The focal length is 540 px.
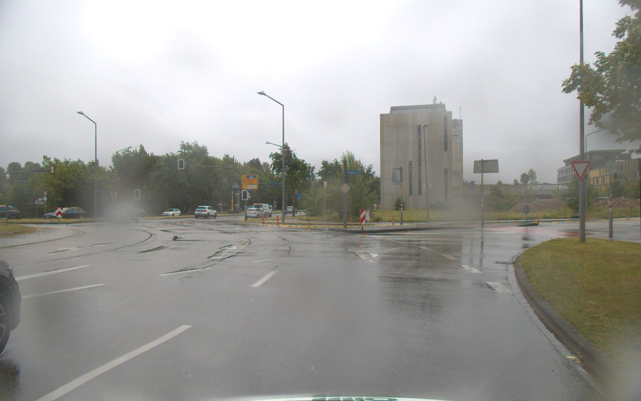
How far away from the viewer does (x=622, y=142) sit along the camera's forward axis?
638 inches

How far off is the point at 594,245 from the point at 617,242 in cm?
252

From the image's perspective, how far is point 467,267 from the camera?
12449 mm

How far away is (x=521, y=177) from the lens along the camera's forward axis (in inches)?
1501

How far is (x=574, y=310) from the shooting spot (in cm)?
693

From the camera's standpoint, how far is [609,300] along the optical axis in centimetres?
776

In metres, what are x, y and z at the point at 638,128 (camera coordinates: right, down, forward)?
(8.80, -1.85, 15.16)

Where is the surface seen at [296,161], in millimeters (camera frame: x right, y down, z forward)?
(-4292, -5048, 79558)

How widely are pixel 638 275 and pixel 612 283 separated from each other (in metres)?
2.03

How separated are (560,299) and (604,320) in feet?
4.77

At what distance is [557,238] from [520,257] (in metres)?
8.43

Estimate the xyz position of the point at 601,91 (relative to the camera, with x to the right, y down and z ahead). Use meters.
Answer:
(8.18, -3.00, 16.01)

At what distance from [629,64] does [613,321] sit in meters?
9.98

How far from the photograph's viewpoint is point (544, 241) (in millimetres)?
19804

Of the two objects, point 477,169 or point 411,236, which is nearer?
point 411,236

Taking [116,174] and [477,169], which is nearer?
[477,169]

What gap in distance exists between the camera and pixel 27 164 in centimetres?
1968

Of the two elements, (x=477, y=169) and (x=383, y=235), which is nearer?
(x=383, y=235)

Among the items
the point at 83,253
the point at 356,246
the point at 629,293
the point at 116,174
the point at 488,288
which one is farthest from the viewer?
the point at 116,174

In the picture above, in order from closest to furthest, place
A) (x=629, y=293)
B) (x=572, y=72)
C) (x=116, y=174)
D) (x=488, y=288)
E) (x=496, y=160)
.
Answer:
(x=629, y=293) → (x=488, y=288) → (x=572, y=72) → (x=496, y=160) → (x=116, y=174)

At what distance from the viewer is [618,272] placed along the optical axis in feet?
37.3

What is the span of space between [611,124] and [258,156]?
136ft

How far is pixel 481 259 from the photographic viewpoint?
35650mm
